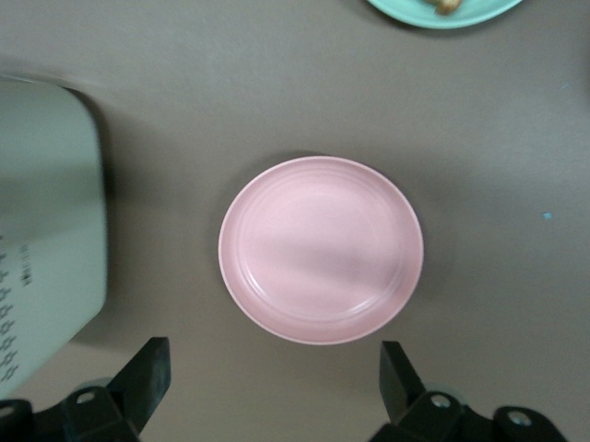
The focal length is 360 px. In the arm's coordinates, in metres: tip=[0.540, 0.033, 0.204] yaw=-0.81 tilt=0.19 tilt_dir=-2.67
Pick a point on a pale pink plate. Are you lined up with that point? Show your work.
Pale pink plate: at (320, 238)
Going straight down, the gripper lands at: (298, 230)
Gap right in the picture: about 0.022 m
Gap up in the picture: about -0.009 m
Picture right, in the arm's axes = (cos(yaw), sin(yaw)) = (cos(-0.81), sin(-0.81)) = (0.689, -0.724)
Picture up, in the arm's axes = (-sin(yaw), cos(yaw)) = (0.724, 0.689)
Move = gap right * picture right + gap up * picture up = 0.022 * (0.689, -0.724) + (-0.009) * (0.724, 0.689) = (0.009, -0.022) m
Target = tip + move = (0.540, 0.033) + (0.009, -0.022) = (0.549, 0.011) m
Length of the move = sqrt(0.009^2 + (-0.022)^2) = 0.024 m
Lined up (within 0.02 m)? 0.024 >= 0.02, so no
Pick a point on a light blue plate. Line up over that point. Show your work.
Light blue plate: at (415, 16)
Going straight down, the gripper lands at: (298, 230)
Gap right in the picture: about 0.099 m
Gap up in the picture: about 0.188 m
Picture right, in the arm's axes = (cos(yaw), sin(yaw)) = (cos(-0.81), sin(-0.81)) = (0.689, -0.724)
Picture up, in the arm's axes = (-sin(yaw), cos(yaw)) = (0.724, 0.689)
Move = gap right * picture right + gap up * picture up = 0.099 * (0.689, -0.724) + 0.188 * (0.724, 0.689) = (0.204, 0.058) m
Target = tip + move = (0.540, 0.033) + (0.204, 0.058) = (0.744, 0.091) m
Length of the move = sqrt(0.204^2 + 0.058^2) = 0.212 m
Already lined up (within 0.02 m)? 0.212 >= 0.02, so no
